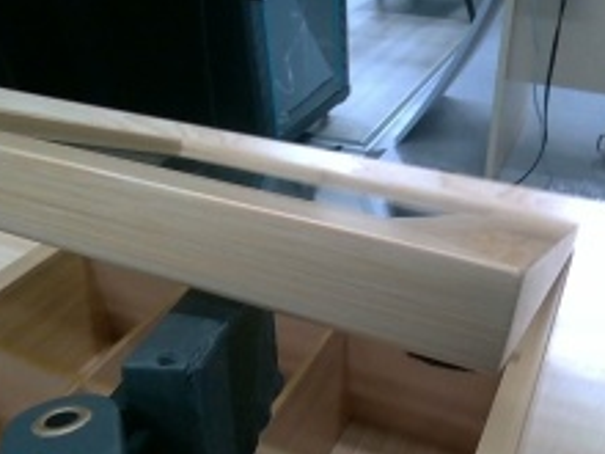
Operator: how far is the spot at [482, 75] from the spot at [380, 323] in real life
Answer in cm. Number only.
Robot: 250.4
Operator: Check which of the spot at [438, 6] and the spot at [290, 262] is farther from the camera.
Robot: spot at [438, 6]
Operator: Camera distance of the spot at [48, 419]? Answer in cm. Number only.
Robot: 6.9
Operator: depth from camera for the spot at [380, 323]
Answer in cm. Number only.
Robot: 7.4
